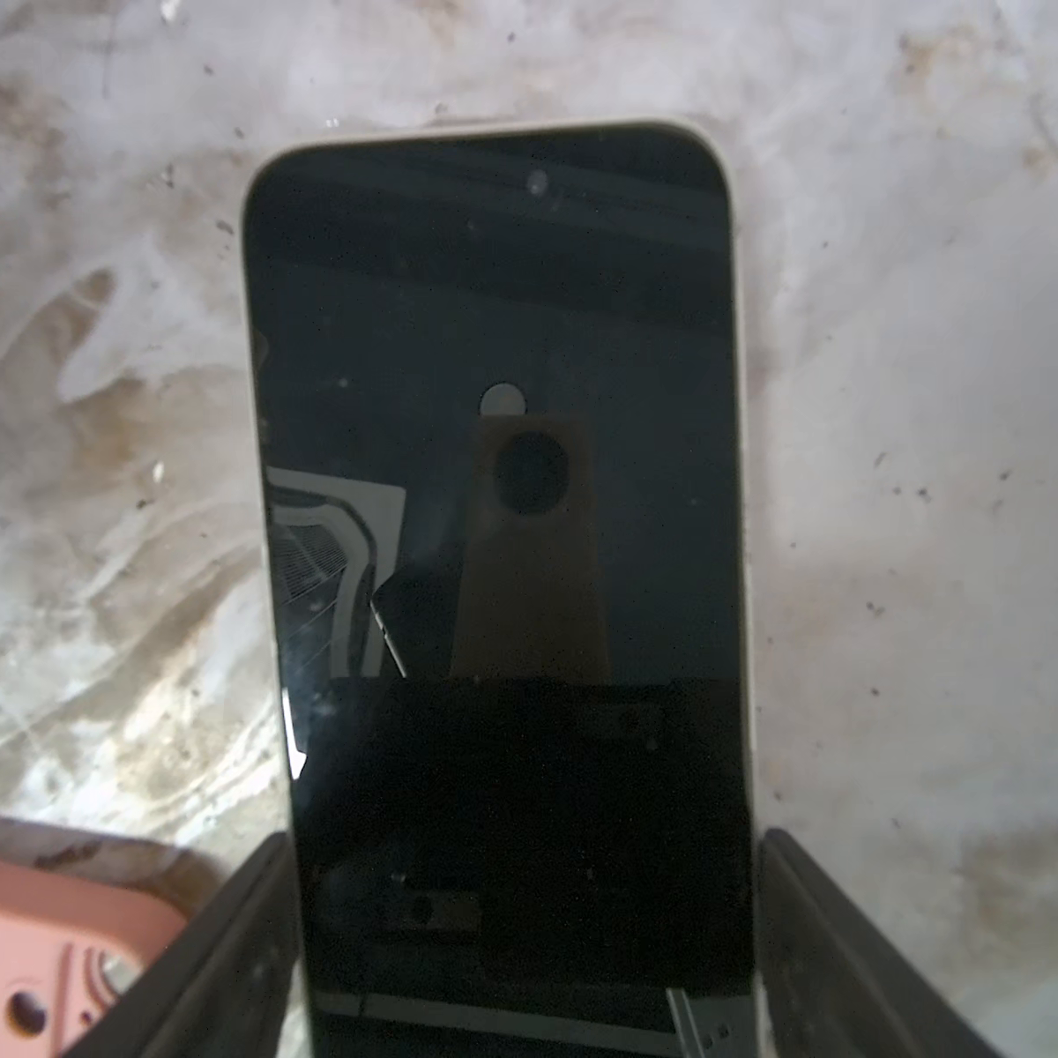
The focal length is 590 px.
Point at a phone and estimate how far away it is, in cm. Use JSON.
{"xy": [491, 288], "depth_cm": 9.3}
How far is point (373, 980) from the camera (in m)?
0.097
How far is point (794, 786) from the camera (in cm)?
9.6
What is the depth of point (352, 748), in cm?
9.7
